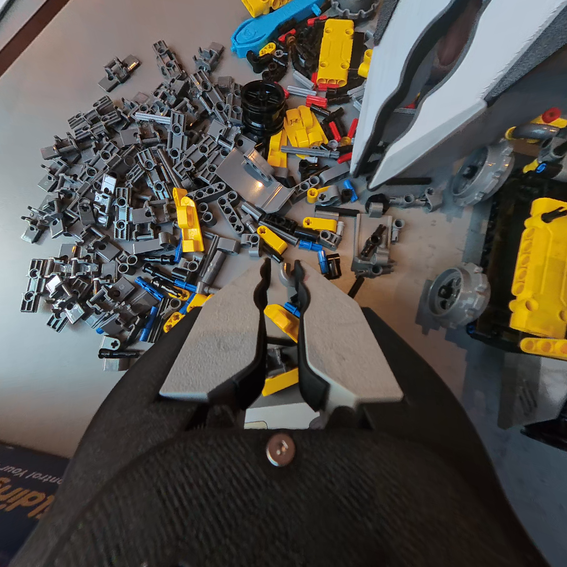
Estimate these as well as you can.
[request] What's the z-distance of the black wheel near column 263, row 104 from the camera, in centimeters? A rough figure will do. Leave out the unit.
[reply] 16
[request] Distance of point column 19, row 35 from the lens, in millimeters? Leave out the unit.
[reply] 213
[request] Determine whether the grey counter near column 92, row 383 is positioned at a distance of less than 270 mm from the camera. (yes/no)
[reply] yes
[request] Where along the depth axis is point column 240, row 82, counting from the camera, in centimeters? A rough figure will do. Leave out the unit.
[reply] 19
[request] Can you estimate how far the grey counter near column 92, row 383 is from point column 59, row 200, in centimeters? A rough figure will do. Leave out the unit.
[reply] 13
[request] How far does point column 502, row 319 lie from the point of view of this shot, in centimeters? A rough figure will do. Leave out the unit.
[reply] 13
